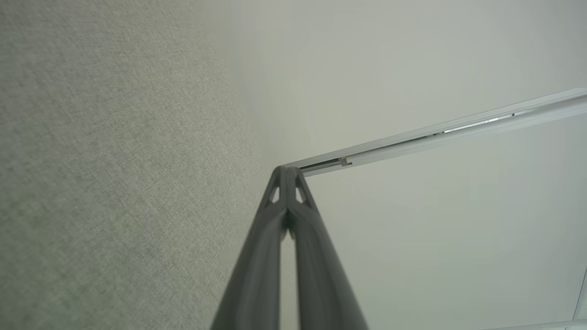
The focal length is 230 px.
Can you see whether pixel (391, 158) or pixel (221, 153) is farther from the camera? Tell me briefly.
My answer is pixel (391, 158).

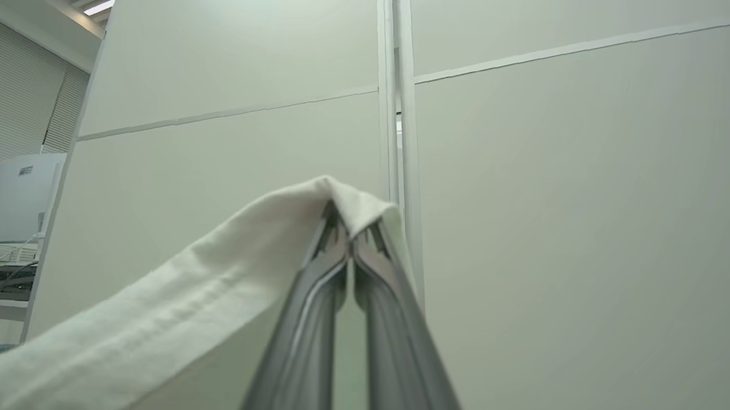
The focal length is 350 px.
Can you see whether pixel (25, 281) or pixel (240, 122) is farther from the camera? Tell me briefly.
My answer is pixel (25, 281).

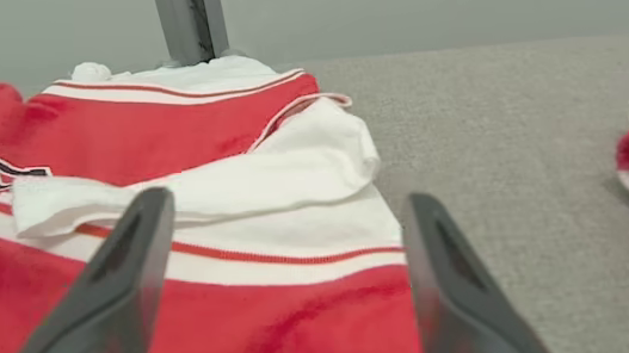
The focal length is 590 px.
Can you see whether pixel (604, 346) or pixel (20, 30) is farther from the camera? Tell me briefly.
My answer is pixel (20, 30).

